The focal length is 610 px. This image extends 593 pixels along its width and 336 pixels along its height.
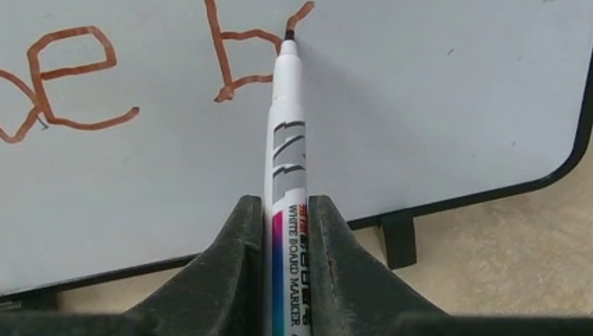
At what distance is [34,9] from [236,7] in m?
0.056

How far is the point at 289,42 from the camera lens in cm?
17.7

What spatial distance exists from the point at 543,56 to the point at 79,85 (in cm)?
14.6

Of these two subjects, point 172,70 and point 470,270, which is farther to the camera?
point 470,270

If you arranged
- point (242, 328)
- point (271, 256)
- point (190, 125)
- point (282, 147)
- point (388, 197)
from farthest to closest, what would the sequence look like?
point (388, 197)
point (190, 125)
point (282, 147)
point (271, 256)
point (242, 328)

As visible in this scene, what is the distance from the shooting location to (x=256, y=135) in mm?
202

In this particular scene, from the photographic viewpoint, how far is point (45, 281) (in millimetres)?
243

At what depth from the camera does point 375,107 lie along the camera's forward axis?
7.84 inches

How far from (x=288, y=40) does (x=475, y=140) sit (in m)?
0.080

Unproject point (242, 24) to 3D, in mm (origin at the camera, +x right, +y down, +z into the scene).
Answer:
(-16, -42, 173)

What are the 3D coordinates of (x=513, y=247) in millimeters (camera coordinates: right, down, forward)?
(99, 36, 279)

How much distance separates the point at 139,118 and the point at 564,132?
0.486 ft

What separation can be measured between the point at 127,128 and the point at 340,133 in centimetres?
7.1

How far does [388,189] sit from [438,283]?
0.074m

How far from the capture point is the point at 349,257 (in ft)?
0.333

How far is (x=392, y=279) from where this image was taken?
9.4 centimetres

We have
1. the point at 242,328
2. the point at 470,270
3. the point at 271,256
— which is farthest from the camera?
the point at 470,270

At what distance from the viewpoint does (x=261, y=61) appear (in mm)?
183

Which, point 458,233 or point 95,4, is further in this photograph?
point 458,233

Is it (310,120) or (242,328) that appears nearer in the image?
(242,328)

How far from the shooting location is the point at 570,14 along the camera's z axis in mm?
182

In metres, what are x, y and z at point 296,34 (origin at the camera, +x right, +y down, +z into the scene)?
(0.000, -0.040, 0.178)

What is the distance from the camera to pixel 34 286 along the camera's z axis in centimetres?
24.4
